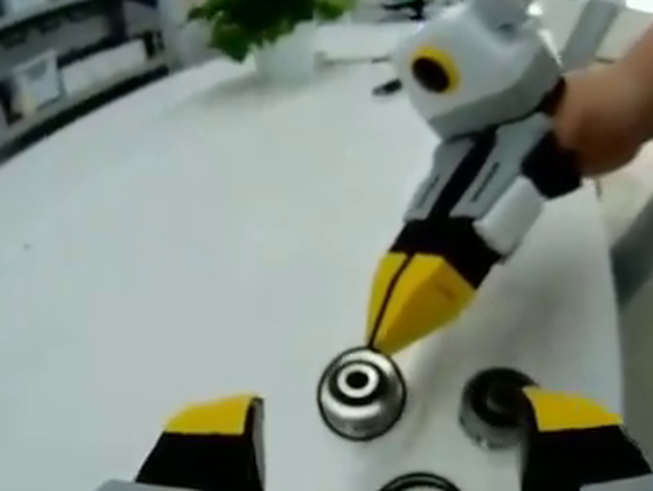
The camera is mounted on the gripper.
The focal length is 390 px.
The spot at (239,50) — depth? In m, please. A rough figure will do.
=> 0.75
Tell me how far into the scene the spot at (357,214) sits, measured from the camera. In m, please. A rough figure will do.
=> 0.35
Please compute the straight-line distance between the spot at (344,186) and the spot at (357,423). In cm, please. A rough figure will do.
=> 26
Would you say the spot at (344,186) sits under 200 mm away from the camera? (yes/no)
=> No
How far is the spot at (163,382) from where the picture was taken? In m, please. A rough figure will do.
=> 0.23
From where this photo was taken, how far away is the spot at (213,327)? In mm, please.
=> 263
